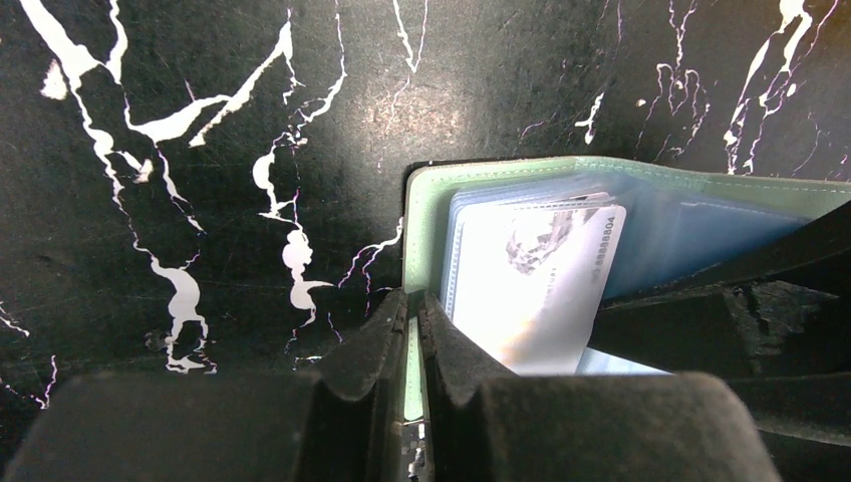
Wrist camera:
(1) What's the left-right separation from the fingertips to the pale credit card @ (x=536, y=251)?
Solution: Measured sideways from the fingers, the position of the pale credit card @ (x=536, y=251) is 0.040 metres to the right.
(2) what is distance of the pale credit card @ (x=536, y=251) to the camera
Solution: The depth at the pale credit card @ (x=536, y=251) is 0.136 metres.
